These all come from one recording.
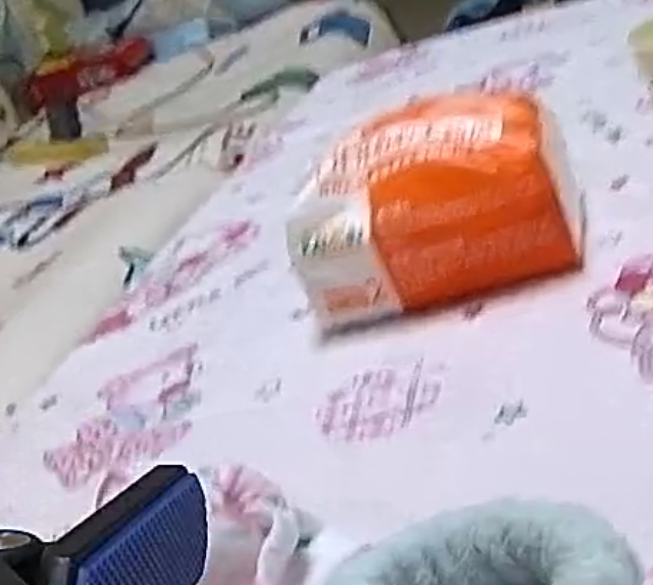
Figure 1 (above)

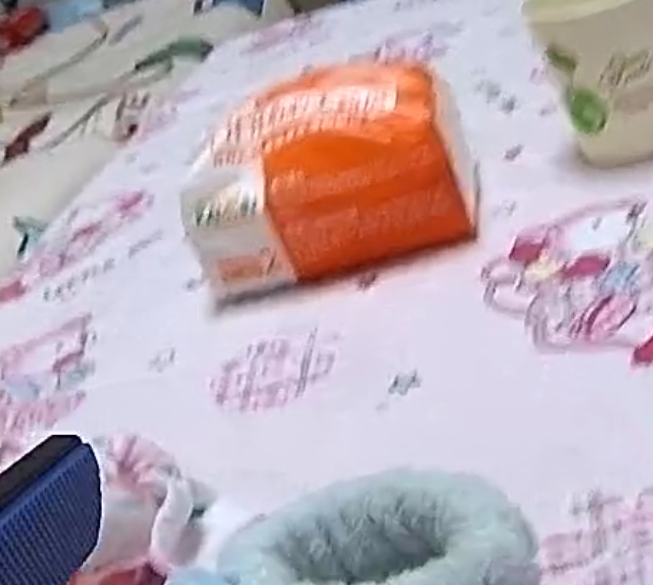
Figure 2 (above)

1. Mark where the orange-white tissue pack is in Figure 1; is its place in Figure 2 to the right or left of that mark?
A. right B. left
B
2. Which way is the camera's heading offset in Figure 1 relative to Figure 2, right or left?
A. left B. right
A
